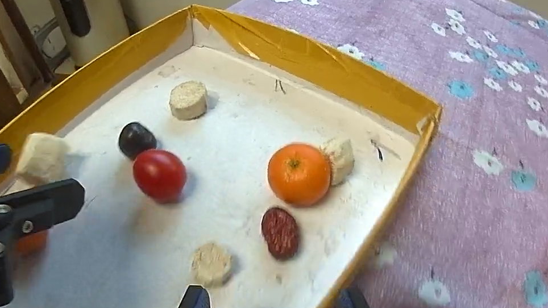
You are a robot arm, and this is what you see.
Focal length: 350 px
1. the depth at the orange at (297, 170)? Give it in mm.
184 millimetres
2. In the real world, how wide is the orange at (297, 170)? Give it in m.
0.034 metres
